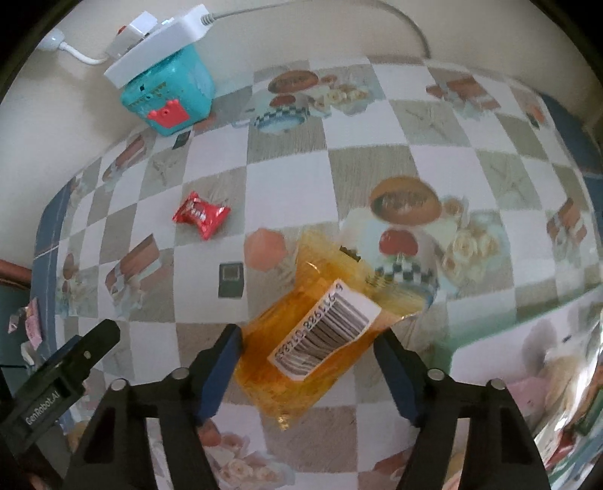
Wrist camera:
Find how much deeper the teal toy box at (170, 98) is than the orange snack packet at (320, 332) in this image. I'd say 5.0 centimeters.
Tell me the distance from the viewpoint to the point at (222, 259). 16.1 centimeters.
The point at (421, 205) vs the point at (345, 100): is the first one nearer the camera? yes
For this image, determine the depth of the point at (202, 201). 16.1 centimeters or so.
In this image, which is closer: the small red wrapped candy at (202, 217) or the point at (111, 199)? The small red wrapped candy at (202, 217), it seems.
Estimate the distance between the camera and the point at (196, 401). About 6.3 centimeters from the camera.
